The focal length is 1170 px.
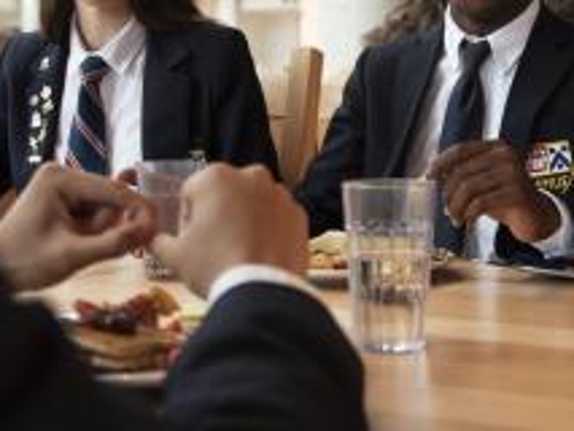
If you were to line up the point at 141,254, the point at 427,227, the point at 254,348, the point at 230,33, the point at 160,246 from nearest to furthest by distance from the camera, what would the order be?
the point at 254,348 < the point at 160,246 < the point at 427,227 < the point at 141,254 < the point at 230,33

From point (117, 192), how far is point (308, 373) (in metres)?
0.59

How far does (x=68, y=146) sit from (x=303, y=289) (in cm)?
205

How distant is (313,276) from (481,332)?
351 millimetres

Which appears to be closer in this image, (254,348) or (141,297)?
(254,348)

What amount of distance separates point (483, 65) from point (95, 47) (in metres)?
1.13

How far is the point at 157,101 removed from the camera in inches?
110

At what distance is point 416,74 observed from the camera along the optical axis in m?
2.27

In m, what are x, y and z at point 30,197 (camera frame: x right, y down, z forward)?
(-0.26, -0.02, 1.22)

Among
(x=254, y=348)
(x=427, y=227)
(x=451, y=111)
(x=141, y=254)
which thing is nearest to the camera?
(x=254, y=348)

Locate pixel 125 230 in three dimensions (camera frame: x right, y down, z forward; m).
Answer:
(-0.15, 0.01, 1.14)

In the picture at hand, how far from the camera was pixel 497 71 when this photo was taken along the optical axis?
2.25 m

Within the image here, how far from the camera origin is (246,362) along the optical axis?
2.16ft

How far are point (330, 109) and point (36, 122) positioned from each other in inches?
46.5

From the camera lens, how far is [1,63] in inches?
113

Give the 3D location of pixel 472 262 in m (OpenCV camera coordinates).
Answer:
(0.27, 0.07, 1.66)

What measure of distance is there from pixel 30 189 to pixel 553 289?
62cm

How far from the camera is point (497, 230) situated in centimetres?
209

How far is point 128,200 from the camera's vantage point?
3.91 feet

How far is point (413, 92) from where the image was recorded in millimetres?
2250

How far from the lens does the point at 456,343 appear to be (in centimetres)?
109

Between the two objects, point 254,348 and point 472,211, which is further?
point 472,211

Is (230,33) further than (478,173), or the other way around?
(230,33)
